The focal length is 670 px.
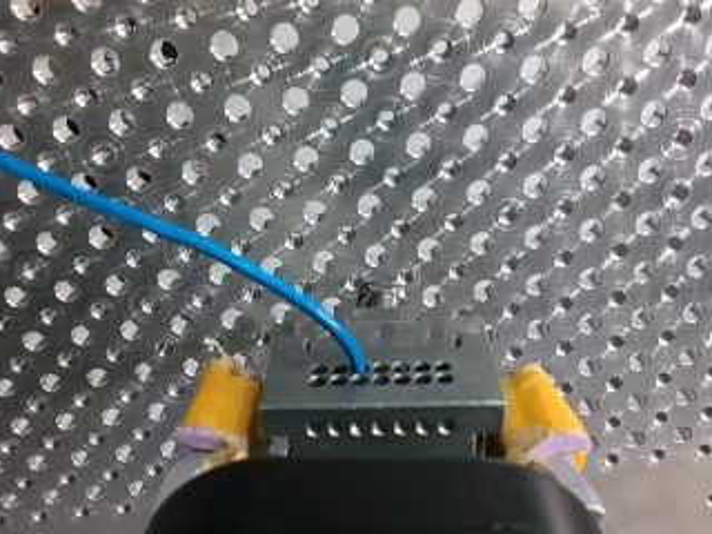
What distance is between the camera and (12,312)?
26.5 centimetres

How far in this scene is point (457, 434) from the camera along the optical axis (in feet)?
0.367

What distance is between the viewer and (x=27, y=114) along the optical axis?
233mm

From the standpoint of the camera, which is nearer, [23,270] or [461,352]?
[461,352]

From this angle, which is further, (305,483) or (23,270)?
(23,270)

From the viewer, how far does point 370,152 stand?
236mm

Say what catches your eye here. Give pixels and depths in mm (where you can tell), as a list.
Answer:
- grey connector (379, 390): 115 mm
- blue cable (127, 210)

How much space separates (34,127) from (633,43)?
203 millimetres

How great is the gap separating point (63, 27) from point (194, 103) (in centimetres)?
4.6

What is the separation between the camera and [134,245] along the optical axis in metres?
0.253

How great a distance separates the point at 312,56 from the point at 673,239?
5.78 inches

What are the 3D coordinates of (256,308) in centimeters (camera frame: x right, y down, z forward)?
(-3.9, 1.6, 26.3)

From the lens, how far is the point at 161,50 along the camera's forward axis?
224 millimetres

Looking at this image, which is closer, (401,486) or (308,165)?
(401,486)

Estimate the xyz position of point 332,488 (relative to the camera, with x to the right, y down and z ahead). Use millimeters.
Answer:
(-3, 27, 82)

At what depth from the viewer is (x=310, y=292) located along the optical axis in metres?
0.260

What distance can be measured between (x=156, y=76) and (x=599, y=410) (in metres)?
0.216

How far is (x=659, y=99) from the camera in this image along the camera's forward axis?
227 millimetres
